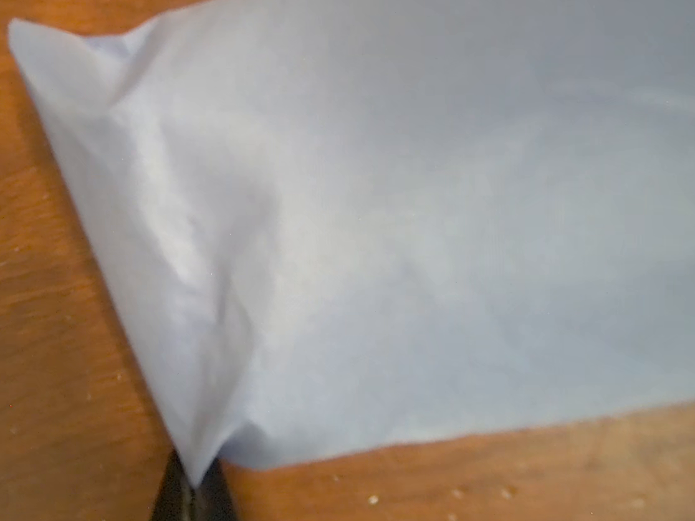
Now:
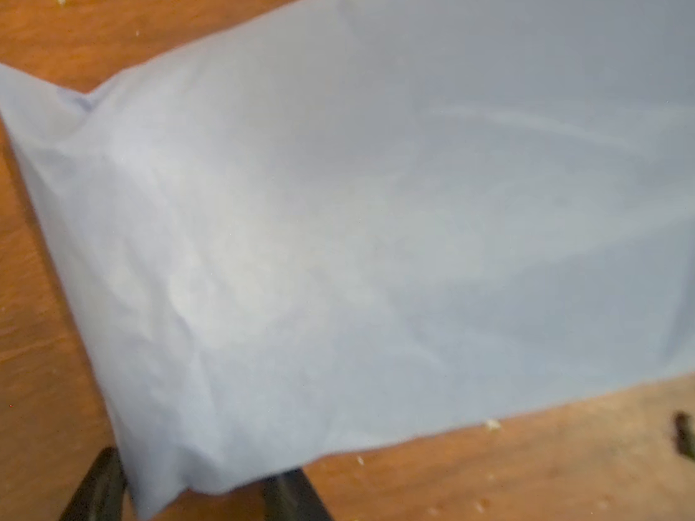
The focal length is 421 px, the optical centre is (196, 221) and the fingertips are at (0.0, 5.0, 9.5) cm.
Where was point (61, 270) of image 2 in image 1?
[87, 219]
